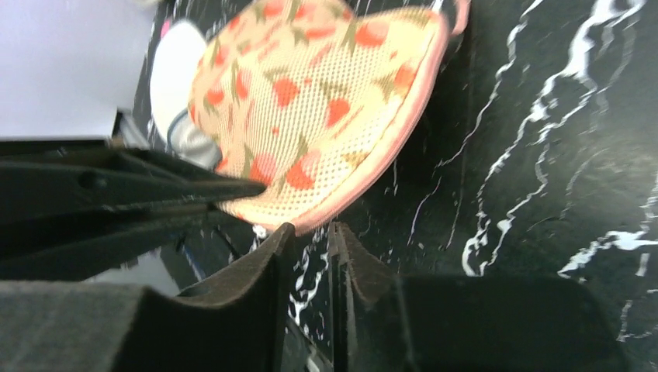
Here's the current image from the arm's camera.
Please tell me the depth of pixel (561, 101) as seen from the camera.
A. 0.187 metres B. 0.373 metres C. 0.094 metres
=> A. 0.187 metres
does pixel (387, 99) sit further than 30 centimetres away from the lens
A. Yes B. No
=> B. No
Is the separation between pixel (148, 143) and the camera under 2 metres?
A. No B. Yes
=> B. Yes
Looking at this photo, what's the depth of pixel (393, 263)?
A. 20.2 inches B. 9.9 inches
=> B. 9.9 inches
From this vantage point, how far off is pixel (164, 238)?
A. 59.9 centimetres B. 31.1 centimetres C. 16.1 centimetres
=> C. 16.1 centimetres
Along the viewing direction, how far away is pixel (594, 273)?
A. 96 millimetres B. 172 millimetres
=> B. 172 millimetres
